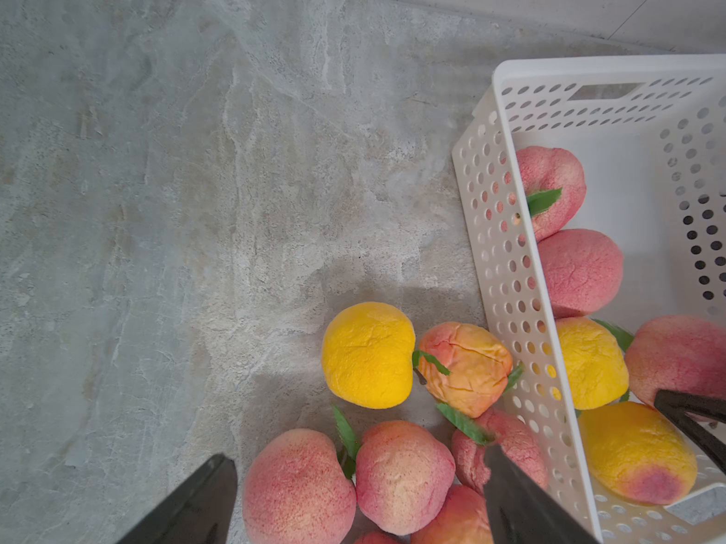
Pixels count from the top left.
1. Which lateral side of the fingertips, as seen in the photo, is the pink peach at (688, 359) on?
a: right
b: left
a
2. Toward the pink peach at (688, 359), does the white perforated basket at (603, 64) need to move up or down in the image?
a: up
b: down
b
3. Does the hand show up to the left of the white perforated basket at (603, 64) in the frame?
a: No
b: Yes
b
